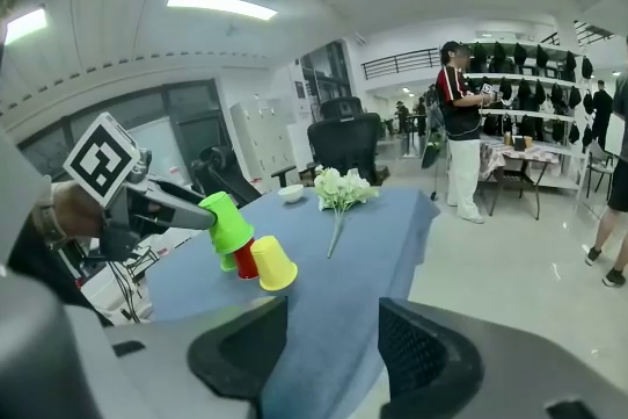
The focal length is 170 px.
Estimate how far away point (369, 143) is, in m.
1.206
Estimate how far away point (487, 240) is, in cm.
117.0
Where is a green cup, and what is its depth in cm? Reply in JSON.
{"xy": [231, 232], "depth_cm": 23.3}
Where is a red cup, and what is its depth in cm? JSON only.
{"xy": [243, 258], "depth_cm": 31.3}
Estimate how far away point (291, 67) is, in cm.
355.7
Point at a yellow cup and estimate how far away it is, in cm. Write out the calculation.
Position in the image: (277, 269)
Opposite edges: (267, 235), (282, 288)
Apparent size = √((282 - 267)² + (288 - 235)²) = 55 px
Actual size ≈ 9.6 cm
Distance from the camera = focal length × actual size / apparent size = 170 × 9.6 / 55 = 29.7 cm
